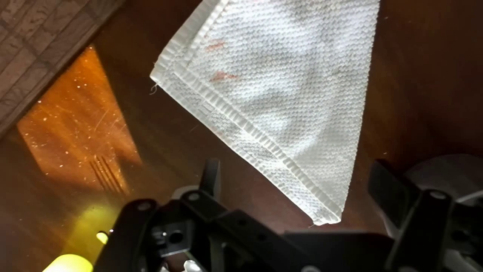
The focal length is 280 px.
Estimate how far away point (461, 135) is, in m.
0.29
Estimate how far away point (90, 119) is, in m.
0.30
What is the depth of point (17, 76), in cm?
109.1
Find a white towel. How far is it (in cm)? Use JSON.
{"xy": [262, 65], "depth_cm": 26.4}
